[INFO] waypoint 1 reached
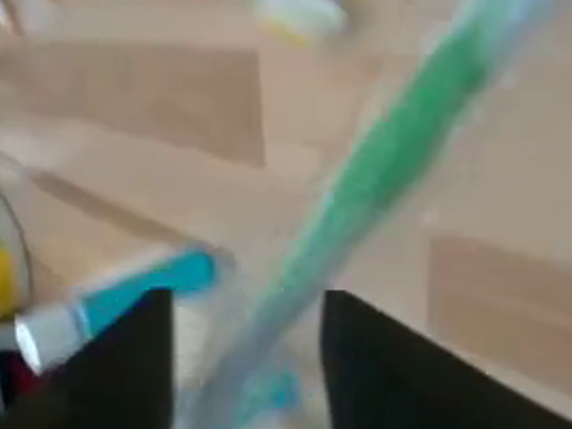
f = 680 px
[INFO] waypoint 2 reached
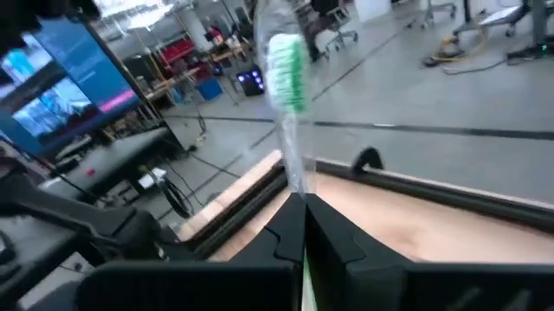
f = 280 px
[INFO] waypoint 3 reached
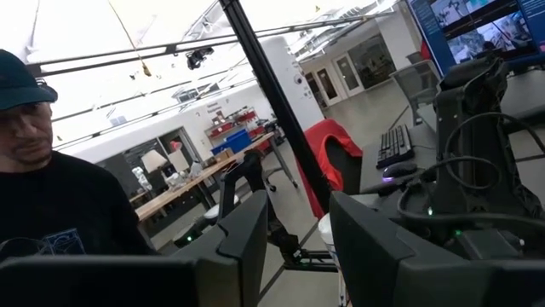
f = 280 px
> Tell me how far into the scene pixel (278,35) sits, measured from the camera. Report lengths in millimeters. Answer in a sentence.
By my estimate, pixel (278,35) is 4516 mm from the camera.
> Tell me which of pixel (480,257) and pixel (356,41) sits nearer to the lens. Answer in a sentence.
Of pixel (480,257) and pixel (356,41), the camera is closer to pixel (480,257).
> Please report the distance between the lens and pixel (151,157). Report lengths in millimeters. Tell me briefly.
Looking through the camera, pixel (151,157) is about 3100 mm away.
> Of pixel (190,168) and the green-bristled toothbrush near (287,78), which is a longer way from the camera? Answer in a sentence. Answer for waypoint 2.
Given pixel (190,168) and the green-bristled toothbrush near (287,78), the farther one from the lens is pixel (190,168).
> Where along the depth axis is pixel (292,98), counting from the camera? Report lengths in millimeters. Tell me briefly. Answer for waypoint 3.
The camera is separated from pixel (292,98) by 4549 mm.
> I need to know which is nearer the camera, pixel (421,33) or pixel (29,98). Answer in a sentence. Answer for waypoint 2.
Looking at pixel (421,33) and pixel (29,98), the camera sits closer to pixel (29,98).
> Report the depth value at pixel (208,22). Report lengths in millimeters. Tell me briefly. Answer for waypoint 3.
Looking through the camera, pixel (208,22) is about 3689 mm away.
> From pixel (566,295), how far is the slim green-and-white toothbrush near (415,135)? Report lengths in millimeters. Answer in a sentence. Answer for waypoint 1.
The distance separating pixel (566,295) and the slim green-and-white toothbrush near (415,135) is roughly 60 mm.
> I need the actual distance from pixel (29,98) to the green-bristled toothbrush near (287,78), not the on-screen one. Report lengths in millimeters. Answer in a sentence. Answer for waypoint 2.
The distance from pixel (29,98) to the green-bristled toothbrush near (287,78) is 1134 mm.
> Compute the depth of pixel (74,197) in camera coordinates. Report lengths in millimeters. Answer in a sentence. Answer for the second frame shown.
The estimated depth of pixel (74,197) from the camera is 813 mm.
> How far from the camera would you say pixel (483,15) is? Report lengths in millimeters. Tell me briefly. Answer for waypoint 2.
Measured from the camera, pixel (483,15) is 3100 mm away.
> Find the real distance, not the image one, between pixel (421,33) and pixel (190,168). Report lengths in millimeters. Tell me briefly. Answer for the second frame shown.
From pixel (421,33) to pixel (190,168) it is 3687 mm.
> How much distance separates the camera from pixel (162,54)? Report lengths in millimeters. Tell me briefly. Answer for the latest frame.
The range from the camera to pixel (162,54) is 2818 mm.
